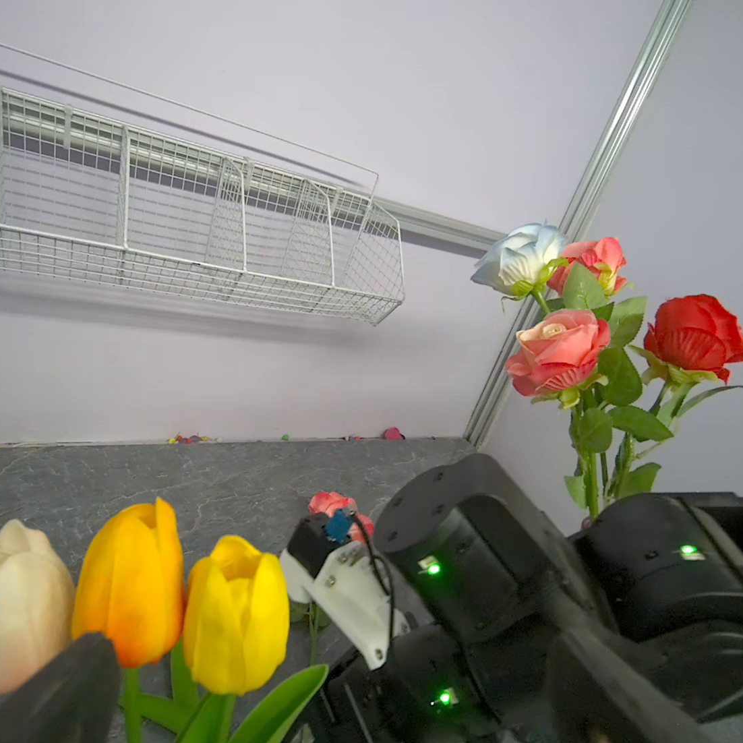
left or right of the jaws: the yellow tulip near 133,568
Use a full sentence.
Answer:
The yellow tulip near 133,568 is positioned to the gripper's left.
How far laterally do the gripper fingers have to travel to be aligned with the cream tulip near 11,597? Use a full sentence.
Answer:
Relative to the jaws, the side-to-side position of the cream tulip near 11,597 is 8.7 cm left.
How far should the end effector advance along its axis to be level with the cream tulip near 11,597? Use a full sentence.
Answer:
The fingertips would draw level with the cream tulip near 11,597 after a forward move of 2.7 cm.
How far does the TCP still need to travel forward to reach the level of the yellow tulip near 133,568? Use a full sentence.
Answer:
The forward offset of the yellow tulip near 133,568 from the gripper's fingertips along the approach axis is 3.1 cm.
